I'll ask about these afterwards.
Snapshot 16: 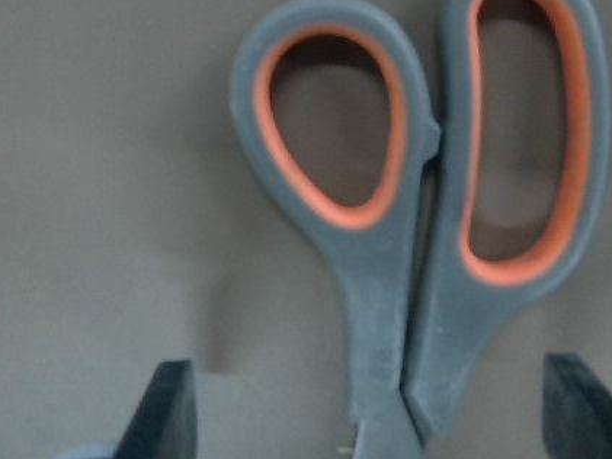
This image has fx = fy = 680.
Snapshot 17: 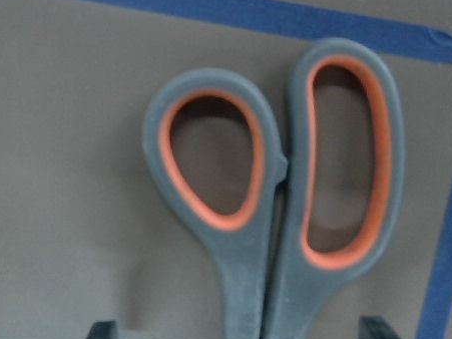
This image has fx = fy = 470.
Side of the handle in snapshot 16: right.
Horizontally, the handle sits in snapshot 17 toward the right.
